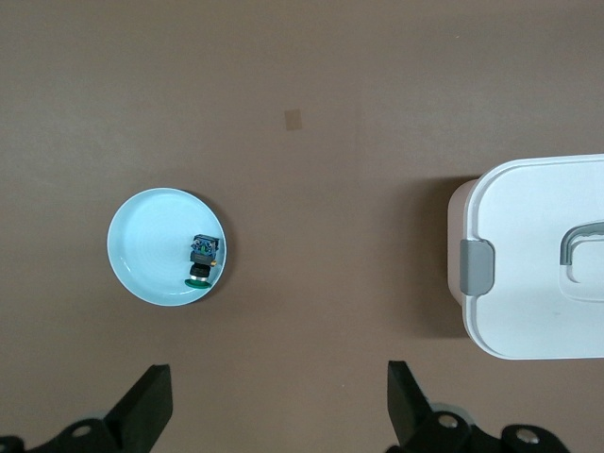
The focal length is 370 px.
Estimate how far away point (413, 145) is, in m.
0.548
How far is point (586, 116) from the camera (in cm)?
53.6
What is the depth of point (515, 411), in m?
0.600
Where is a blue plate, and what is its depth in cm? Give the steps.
Location: (154, 226)
Endpoints: (108, 246), (226, 246)
Apparent span = 226 - 108 = 118 px
Physical span ≈ 18.2 cm
Distance from the camera = focal length × physical span / apparent span = 370 × 18.2 / 118 = 57.1 cm
